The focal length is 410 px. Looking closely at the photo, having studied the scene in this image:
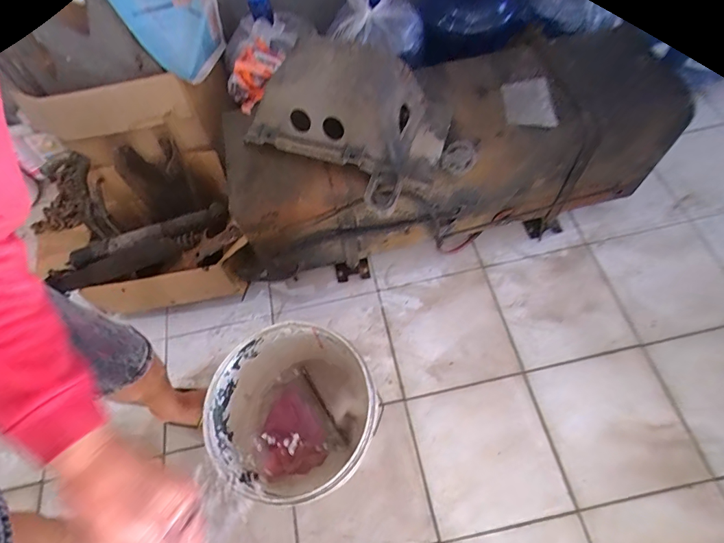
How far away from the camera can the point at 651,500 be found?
2.807 feet

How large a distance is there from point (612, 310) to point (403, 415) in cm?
59.1

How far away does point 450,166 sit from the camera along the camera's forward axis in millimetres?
821

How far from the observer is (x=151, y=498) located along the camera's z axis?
31.2 cm

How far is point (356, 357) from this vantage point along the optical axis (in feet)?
2.47

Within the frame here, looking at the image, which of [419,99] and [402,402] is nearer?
[419,99]

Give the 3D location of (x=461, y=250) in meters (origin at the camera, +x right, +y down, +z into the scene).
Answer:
(0.276, -0.058, 1.136)

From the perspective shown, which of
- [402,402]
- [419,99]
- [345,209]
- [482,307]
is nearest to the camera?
[419,99]

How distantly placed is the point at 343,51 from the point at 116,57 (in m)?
0.59

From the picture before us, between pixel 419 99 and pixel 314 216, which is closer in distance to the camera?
pixel 419 99

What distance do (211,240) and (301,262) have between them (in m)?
0.23

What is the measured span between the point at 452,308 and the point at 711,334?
64.4 centimetres

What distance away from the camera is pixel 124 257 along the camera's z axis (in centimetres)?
105.6

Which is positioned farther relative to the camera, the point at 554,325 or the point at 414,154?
the point at 554,325

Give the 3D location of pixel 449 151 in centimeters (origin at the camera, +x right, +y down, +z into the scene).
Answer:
(17.5, -24.0, 81.8)

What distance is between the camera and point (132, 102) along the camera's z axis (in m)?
0.99

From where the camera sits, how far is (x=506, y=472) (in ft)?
2.94

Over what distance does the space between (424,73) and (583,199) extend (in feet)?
1.82

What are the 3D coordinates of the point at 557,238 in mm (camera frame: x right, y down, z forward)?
(561, -95, 1171)

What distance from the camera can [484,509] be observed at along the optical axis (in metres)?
0.87

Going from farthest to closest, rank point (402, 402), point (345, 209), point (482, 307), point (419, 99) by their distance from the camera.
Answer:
point (482, 307), point (402, 402), point (345, 209), point (419, 99)

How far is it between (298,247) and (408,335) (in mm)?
368

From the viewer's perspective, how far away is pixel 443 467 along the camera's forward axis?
3.006ft
